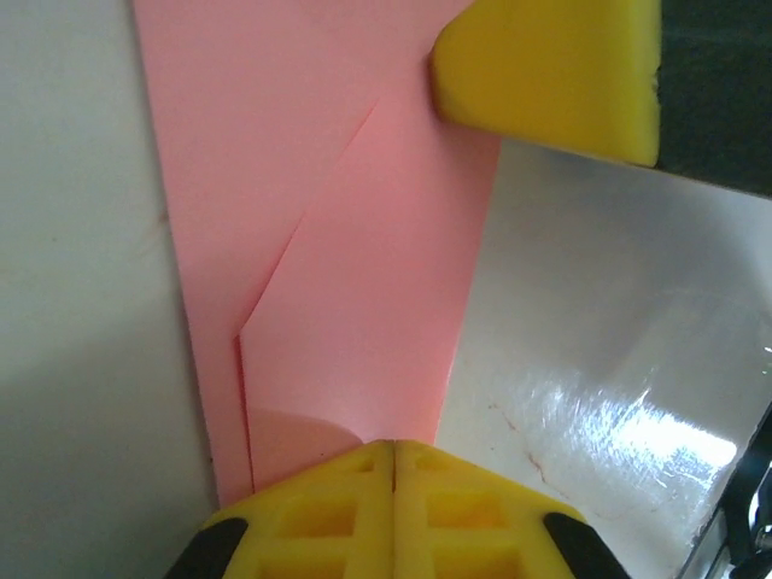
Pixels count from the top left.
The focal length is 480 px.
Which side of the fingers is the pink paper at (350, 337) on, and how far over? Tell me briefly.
Approximately 0.8 cm to the left.
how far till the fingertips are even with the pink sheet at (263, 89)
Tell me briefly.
Close to 0.8 cm.
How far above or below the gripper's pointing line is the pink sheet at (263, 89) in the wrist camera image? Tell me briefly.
6.8 cm up relative to the gripper axis.
